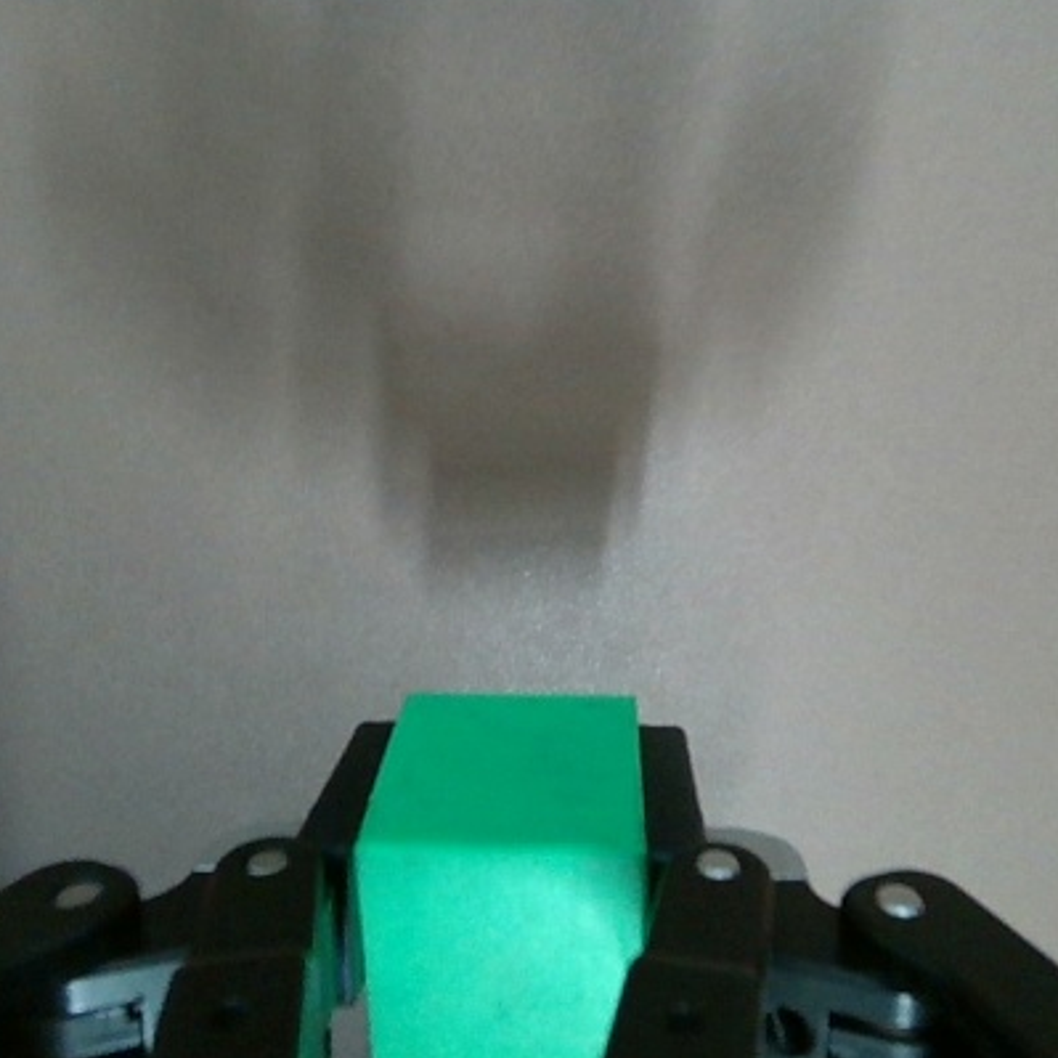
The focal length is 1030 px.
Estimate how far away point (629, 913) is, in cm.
11.6
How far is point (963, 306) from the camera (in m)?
0.188
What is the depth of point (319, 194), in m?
0.179
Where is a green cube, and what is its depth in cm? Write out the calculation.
Location: (502, 847)
Opposite edges: (356, 880), (645, 880)
Size in pixels = 645 - 356 = 289 px
True size ≈ 3.3 cm
Distance from the camera = focal length · true size / size in pixels = 1030 · 3.3 / 289 = 11.8 cm
